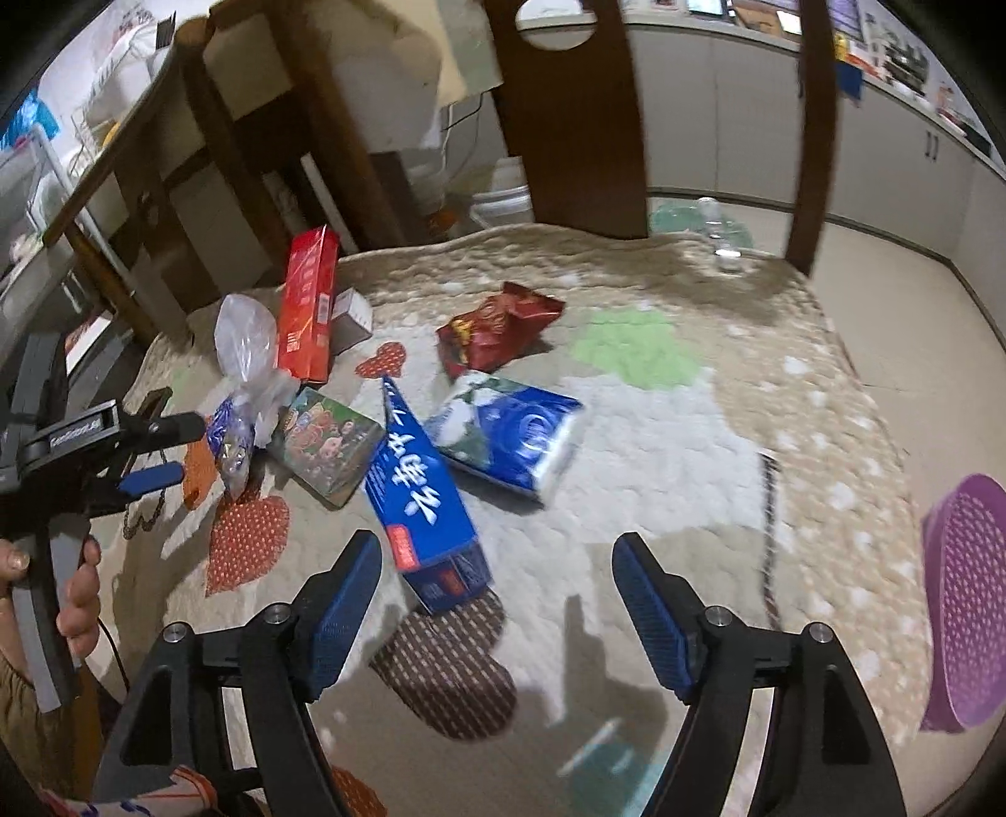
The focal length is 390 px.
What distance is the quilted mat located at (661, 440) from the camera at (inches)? 8 inches.
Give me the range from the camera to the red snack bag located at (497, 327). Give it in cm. That's 24 centimetres.
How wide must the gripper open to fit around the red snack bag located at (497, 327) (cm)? 4 centimetres
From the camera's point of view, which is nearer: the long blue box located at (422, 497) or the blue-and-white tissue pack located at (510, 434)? The nearer one is the long blue box.
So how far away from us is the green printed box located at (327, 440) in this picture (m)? It's 0.23 metres away.
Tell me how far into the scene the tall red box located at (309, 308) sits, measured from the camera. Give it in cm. That's 27 centimetres.
